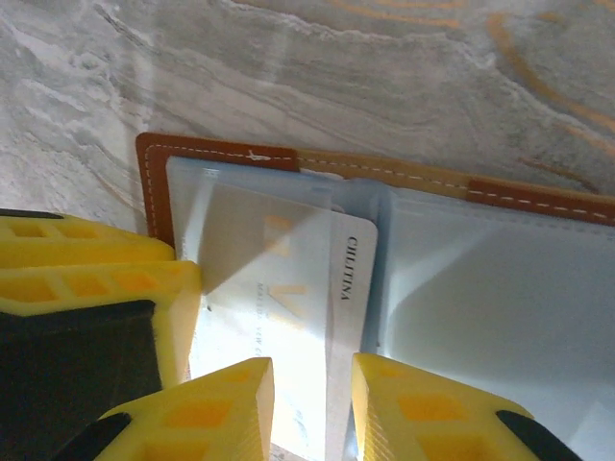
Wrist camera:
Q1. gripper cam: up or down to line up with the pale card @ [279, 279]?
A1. up

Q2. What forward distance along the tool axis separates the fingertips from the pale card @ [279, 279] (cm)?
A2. 2.0

